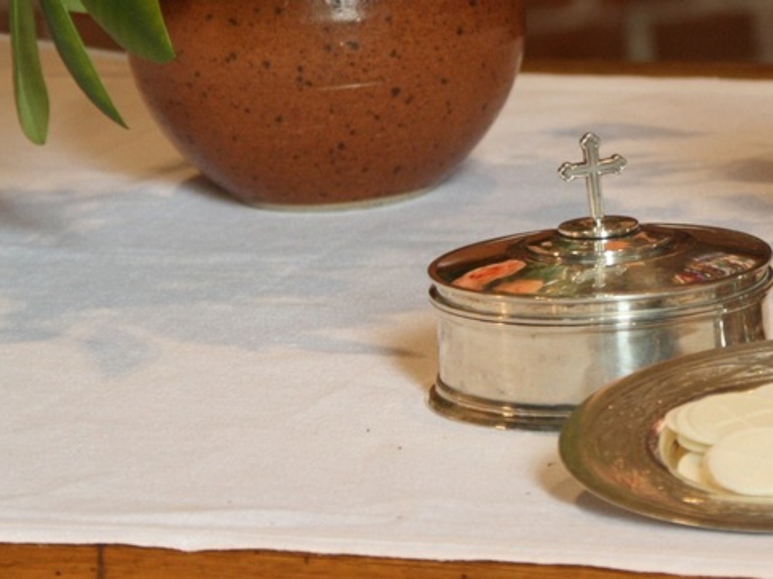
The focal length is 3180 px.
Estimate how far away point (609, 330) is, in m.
0.94
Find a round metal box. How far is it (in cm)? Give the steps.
Position in the image: (586, 312)
Edges: (442, 351), (770, 258)
Span in the image = √((770 − 442)² + (351 − 258)²) = 341 px
Real span ≈ 10.1 cm
Distance = focal length × real span ÷ span in the image = 3180 × 10.1 ÷ 341 = 94.2 cm
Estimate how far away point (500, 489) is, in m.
0.90
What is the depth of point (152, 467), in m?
0.94
